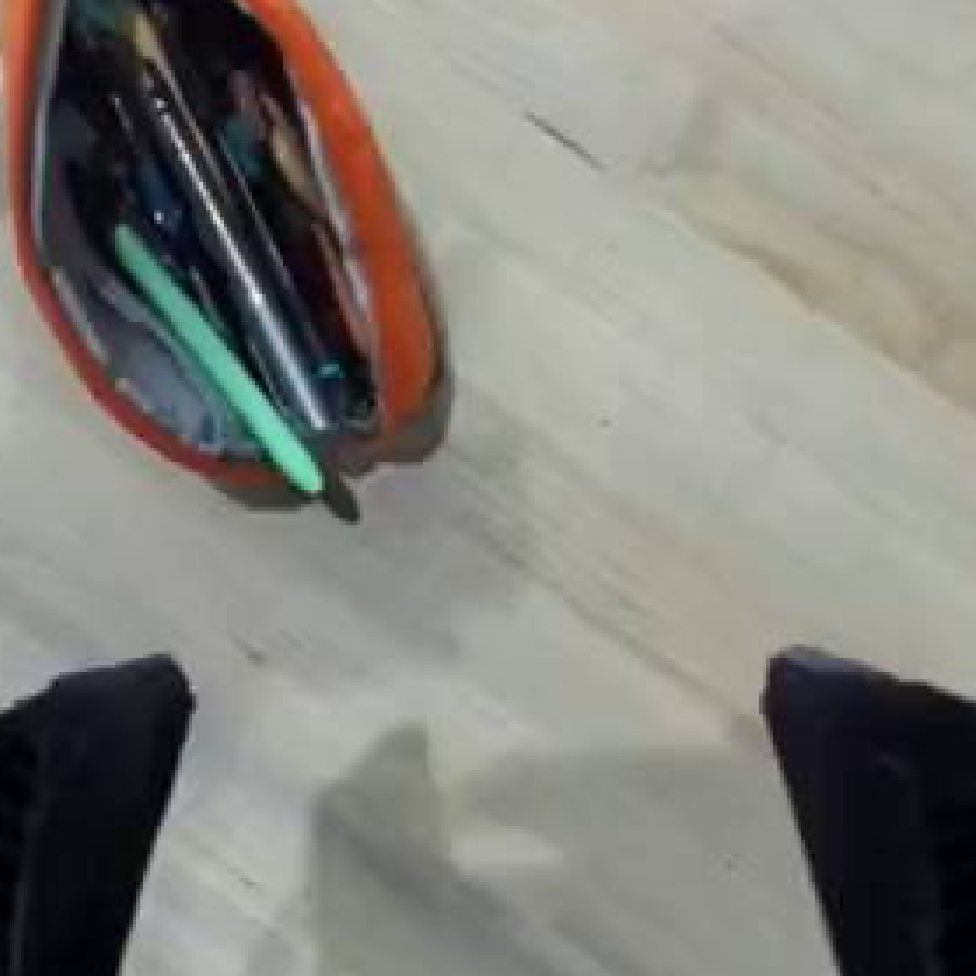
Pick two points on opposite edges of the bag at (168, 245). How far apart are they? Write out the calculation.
Real span ~ 10.3 cm
Edge pixels: (36, 296), (382, 163)
Apparent span = sqrt((382 - 36)**2 + (296 - 163)**2) = 371 px
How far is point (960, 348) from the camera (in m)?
0.44
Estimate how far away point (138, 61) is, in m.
0.40
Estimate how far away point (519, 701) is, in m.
0.43
